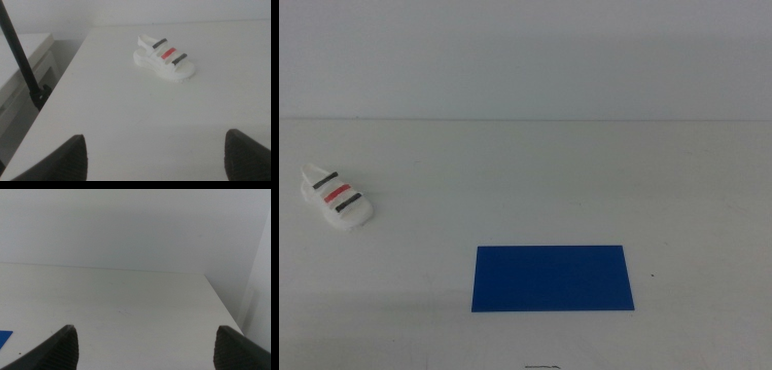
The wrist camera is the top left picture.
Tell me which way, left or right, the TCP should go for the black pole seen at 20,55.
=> left
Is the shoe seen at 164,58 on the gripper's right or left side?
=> right
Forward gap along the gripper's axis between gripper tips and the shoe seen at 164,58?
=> about 283 millimetres
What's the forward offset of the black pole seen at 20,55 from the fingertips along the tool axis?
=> about 321 millimetres
